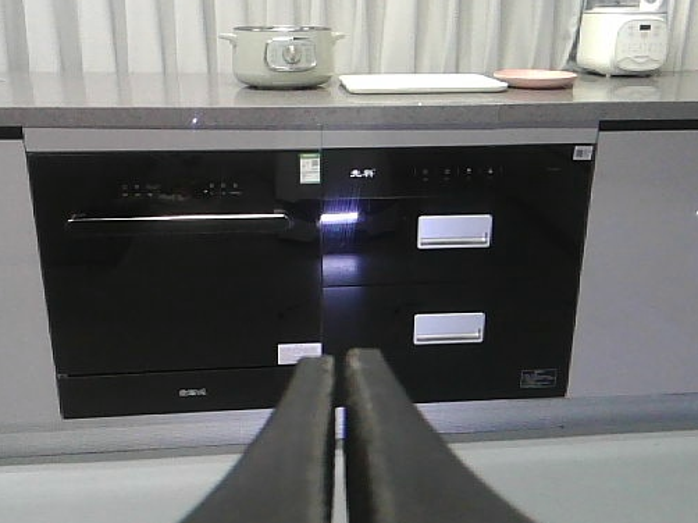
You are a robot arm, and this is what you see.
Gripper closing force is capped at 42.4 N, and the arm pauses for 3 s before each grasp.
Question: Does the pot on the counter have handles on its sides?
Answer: Yes, it does.

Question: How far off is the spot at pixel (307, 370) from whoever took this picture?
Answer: 13 cm

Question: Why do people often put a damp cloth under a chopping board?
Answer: The damp cloth stops the board from sliding around while they cut.

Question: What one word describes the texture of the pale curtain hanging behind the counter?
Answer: Pleated

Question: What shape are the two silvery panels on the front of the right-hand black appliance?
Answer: Wide rectangles

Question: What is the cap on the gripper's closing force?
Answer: The gripper's closing force is capped at 42.4 N.

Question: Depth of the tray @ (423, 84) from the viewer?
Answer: 167 cm

